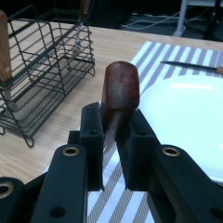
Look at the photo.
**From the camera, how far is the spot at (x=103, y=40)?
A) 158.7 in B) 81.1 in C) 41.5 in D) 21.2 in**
D) 21.2 in

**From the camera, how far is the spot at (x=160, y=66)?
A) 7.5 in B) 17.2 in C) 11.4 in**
B) 17.2 in

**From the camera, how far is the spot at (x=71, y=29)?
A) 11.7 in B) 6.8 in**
A) 11.7 in

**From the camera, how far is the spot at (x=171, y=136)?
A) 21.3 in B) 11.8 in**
B) 11.8 in

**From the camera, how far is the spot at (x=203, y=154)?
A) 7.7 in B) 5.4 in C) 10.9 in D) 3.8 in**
C) 10.9 in

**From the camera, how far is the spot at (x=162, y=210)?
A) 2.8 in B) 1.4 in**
A) 2.8 in

